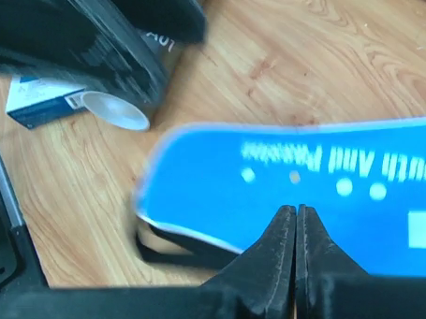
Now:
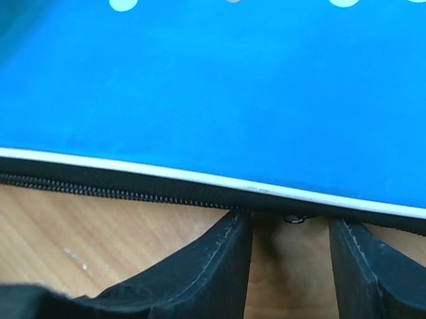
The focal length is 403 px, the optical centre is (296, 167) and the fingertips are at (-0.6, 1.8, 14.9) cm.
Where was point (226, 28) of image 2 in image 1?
[288, 195]
